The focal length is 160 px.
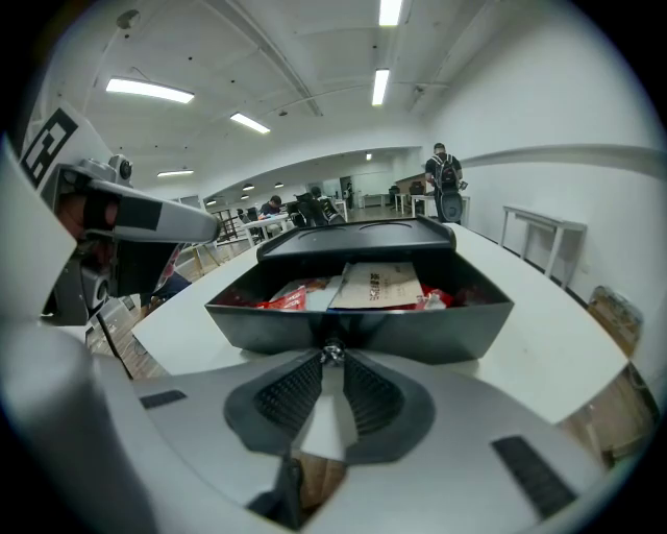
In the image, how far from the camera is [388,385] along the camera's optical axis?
64 millimetres

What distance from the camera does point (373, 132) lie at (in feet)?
10.694

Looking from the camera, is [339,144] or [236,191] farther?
[236,191]

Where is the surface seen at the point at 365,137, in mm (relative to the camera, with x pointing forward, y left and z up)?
(3343, -780, 3493)

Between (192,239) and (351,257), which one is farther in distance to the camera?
(351,257)

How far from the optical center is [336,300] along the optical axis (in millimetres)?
151

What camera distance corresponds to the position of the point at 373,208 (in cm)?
508.1

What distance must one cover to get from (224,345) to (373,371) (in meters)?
0.175

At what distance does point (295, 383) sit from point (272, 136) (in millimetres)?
5205

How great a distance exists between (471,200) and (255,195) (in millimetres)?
5823

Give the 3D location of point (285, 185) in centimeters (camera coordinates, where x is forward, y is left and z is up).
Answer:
(448.2, 158.5, 271.0)

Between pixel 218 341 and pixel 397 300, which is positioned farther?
pixel 218 341

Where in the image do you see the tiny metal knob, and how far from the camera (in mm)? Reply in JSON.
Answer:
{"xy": [331, 353], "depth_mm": 107}

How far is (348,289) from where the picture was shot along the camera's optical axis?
15.9cm

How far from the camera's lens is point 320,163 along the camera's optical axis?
4.192m

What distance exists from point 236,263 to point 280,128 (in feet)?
15.732

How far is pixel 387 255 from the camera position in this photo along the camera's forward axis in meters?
0.175

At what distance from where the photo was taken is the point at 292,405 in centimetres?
7.4
